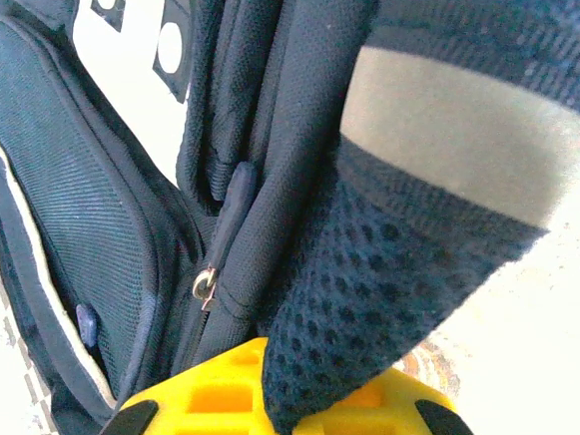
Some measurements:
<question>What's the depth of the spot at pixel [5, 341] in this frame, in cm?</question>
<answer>About 54.6 cm</answer>
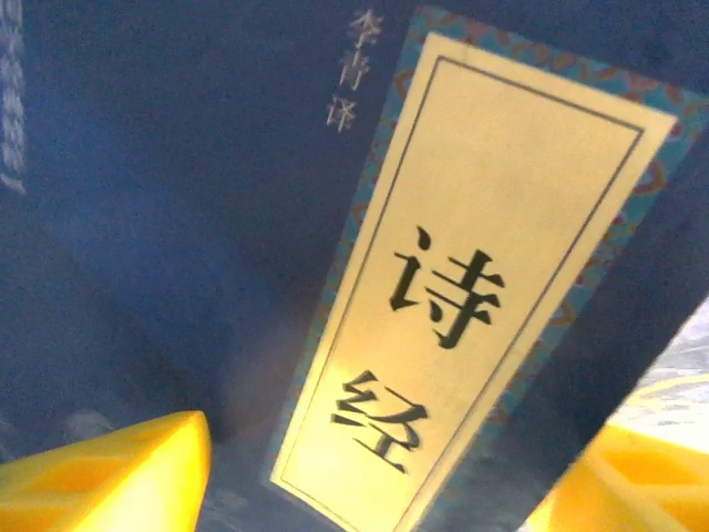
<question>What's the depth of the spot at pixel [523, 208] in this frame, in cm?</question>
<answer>About 5.6 cm</answer>
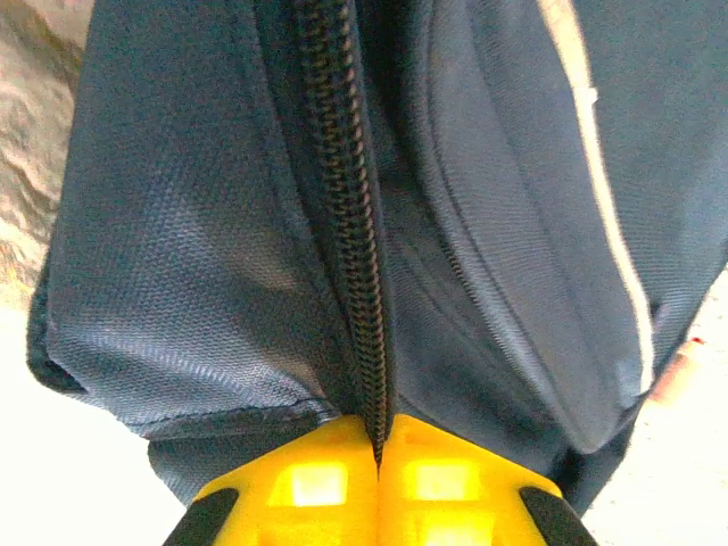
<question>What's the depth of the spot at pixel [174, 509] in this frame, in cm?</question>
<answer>About 17.0 cm</answer>
